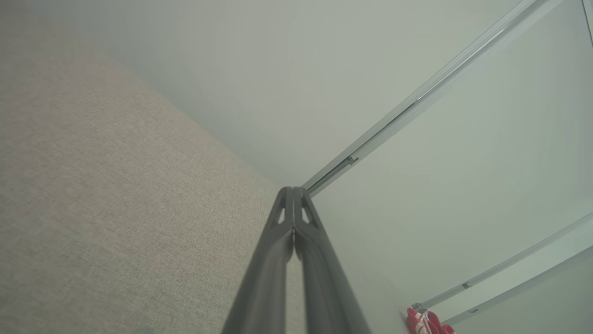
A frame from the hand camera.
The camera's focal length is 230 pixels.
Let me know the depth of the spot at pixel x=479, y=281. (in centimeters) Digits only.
110.7

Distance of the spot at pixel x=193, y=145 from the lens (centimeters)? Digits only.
33.6

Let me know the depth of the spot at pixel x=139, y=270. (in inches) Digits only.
6.7

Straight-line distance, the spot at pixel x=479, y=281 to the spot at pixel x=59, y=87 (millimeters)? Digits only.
1587

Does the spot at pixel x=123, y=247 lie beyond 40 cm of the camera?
no

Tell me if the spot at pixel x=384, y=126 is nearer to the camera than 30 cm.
no

